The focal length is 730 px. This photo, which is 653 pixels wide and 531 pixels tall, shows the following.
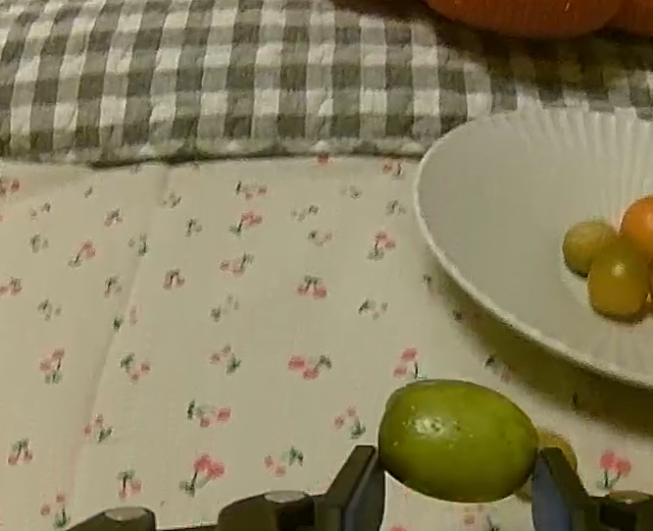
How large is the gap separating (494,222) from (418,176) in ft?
0.137

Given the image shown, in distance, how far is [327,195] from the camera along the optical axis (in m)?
0.387

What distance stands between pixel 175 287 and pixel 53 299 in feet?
0.195

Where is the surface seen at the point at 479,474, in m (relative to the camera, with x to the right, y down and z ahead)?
(0.029, 0.041, 0.136)

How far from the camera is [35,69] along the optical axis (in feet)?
1.342

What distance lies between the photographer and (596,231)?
0.311 metres

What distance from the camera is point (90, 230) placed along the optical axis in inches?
14.46

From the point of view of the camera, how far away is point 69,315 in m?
0.316

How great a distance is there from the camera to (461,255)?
0.941 ft

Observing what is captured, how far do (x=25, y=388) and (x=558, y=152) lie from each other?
280 millimetres

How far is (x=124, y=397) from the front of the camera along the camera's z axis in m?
0.279

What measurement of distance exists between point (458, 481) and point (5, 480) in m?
0.187

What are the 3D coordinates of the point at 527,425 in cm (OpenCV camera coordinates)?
(4.0, 3.2, 14.2)

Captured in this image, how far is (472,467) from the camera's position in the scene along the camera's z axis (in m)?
0.136

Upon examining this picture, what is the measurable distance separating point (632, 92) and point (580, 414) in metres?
0.242

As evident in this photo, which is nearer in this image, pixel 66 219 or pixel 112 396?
pixel 112 396

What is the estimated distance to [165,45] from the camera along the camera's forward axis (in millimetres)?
418

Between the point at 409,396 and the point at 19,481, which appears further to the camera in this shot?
the point at 19,481

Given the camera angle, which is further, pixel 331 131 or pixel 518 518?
pixel 331 131

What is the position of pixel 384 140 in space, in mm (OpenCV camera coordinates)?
(31, -69, 402)

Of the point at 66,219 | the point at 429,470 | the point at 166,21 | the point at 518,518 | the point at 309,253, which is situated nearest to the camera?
the point at 429,470

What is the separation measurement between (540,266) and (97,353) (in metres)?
0.198

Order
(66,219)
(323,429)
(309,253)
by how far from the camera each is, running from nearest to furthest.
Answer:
(323,429) < (309,253) < (66,219)
